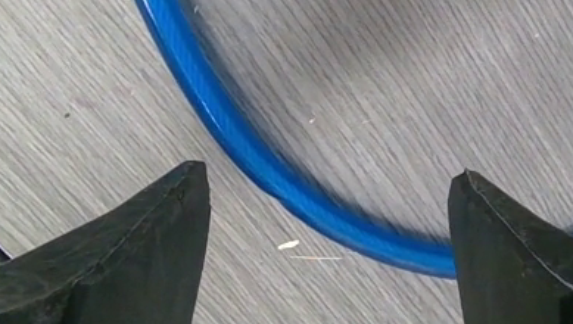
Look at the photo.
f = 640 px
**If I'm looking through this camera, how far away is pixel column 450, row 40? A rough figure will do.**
It's about 22 cm away.

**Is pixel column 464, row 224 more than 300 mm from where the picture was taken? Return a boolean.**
false

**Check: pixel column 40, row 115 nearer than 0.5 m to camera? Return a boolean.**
true

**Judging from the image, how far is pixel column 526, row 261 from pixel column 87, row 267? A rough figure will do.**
Close to 6 cm.

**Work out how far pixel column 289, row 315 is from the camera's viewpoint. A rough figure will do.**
The depth is 27 cm.

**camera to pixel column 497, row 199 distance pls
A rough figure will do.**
11 cm, roughly.

